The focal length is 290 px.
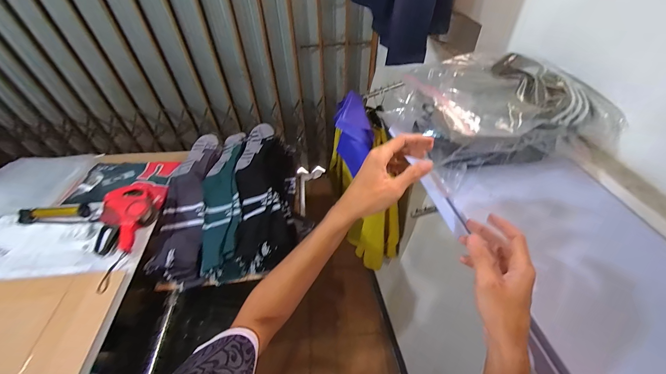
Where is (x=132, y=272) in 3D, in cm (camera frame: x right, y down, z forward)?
(-51.0, 21.7, 72.7)

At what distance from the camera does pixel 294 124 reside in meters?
2.008

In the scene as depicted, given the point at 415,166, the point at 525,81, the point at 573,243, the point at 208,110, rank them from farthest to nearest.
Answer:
the point at 208,110 > the point at 525,81 > the point at 573,243 > the point at 415,166

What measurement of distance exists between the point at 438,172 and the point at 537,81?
0.828 feet

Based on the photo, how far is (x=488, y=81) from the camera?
592 mm

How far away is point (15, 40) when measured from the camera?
1.585 meters

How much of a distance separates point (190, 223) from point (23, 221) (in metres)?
0.454

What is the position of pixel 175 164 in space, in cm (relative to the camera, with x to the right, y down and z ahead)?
(-60.1, -8.6, 109.1)

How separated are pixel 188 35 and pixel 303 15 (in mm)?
630

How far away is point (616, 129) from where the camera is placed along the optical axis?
0.561 m

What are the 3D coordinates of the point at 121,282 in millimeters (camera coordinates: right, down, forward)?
(-511, 232, 691)

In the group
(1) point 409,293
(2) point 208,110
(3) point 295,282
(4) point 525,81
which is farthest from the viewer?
(2) point 208,110

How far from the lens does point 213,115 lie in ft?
6.286

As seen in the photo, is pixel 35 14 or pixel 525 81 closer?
pixel 525 81

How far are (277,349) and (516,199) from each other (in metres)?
1.367

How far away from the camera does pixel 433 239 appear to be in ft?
3.747

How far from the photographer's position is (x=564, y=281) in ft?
1.462

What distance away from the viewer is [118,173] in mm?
1072

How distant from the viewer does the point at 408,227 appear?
4.158 feet

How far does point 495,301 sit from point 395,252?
3.386 ft

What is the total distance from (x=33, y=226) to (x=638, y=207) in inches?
56.66

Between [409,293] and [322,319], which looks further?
[322,319]

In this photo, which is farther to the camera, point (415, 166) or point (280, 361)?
point (280, 361)
